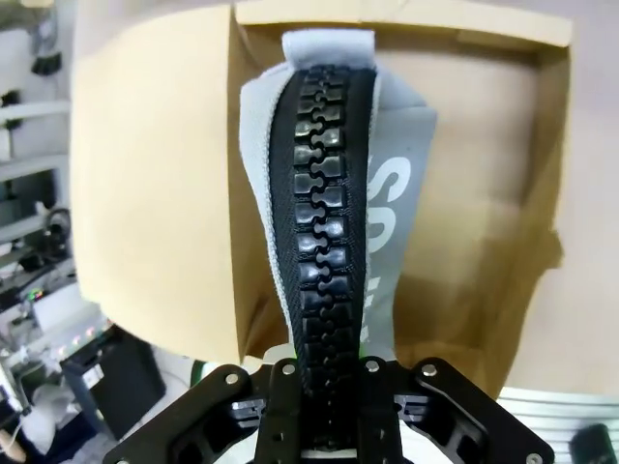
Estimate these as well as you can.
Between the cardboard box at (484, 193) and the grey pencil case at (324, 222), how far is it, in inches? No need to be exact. Approximately 8 inches.
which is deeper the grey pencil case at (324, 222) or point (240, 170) Point (240, 170).
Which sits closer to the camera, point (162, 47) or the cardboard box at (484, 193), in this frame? Point (162, 47).
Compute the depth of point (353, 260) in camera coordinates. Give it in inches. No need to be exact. Approximately 3 inches.
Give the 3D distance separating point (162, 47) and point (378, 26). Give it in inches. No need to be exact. Approximately 5 inches.
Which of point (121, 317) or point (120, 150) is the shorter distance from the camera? Point (120, 150).
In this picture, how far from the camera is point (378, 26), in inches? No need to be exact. Approximately 6 inches.
